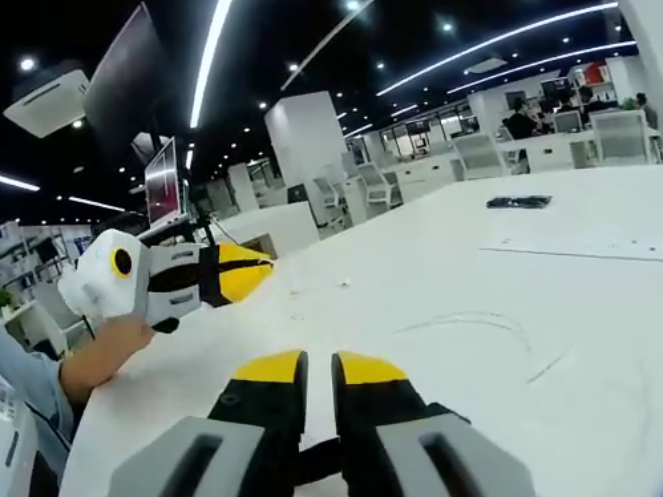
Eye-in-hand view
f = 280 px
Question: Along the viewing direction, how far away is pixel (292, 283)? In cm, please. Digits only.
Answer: 49.3

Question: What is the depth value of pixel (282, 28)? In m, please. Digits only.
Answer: 2.585

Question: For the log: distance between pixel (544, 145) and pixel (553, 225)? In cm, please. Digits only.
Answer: 192.0

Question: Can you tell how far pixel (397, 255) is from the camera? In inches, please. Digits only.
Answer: 18.4

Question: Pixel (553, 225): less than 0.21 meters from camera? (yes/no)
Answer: No.

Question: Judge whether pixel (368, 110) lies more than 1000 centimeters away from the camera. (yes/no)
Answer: No.

